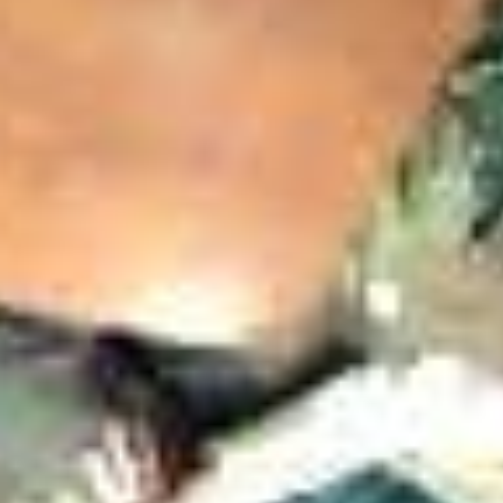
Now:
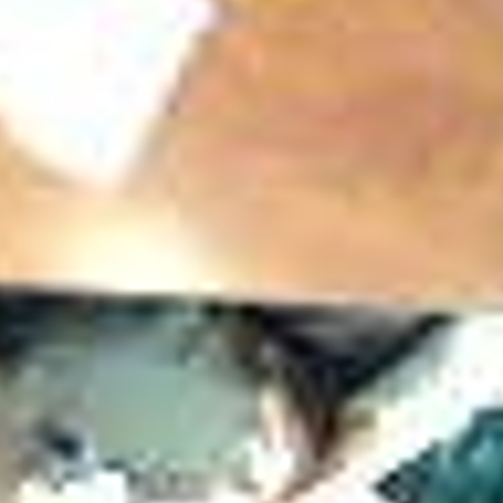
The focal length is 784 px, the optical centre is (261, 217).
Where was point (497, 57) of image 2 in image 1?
[16, 105]
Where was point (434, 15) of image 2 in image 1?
out of view
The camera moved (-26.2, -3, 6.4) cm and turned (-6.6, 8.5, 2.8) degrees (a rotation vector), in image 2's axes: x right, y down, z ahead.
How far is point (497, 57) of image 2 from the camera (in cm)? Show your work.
Match in image 1: (16, 105)
Lens distortion: too large to triangulate
Depth by eye ≈ 27.6 cm
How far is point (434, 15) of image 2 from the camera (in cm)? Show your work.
Match in image 1: out of view, so can't triangulate
Depth by eye ≈ 23.5 cm
